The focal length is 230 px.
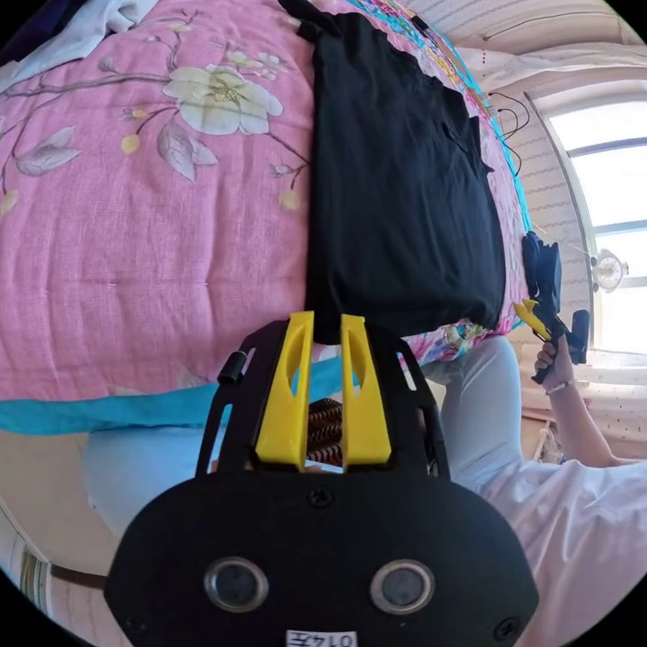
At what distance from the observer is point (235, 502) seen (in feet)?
0.147

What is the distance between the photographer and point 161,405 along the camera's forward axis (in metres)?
0.146

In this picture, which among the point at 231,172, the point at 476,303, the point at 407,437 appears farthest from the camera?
the point at 476,303

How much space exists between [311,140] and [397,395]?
0.732 feet

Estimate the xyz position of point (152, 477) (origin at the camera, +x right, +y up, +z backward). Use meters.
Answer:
(-0.141, -0.128, -0.138)

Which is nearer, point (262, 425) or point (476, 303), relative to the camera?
point (262, 425)

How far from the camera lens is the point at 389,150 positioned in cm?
23.0

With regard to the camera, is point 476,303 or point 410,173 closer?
point 410,173

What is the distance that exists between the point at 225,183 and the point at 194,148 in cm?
3.8

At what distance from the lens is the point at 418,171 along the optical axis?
0.859ft

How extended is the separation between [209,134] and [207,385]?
19.2cm

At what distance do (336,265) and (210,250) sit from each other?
0.099m

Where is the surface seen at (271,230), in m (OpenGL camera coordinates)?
(-0.040, 0.070, -0.166)

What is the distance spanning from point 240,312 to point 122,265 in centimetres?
8.7

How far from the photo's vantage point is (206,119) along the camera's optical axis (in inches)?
4.94

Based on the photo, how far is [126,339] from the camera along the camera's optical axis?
120 millimetres

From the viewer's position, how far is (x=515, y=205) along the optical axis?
0.687 meters

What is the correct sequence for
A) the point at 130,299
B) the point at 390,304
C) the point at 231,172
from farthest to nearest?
the point at 390,304, the point at 231,172, the point at 130,299

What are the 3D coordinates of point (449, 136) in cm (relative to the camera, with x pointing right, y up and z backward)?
(24.5, 36.2, -32.7)

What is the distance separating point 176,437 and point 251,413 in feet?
0.577

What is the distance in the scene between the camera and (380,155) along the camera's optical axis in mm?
222

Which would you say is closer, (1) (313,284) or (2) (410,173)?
(1) (313,284)

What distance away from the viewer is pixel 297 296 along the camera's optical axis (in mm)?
183
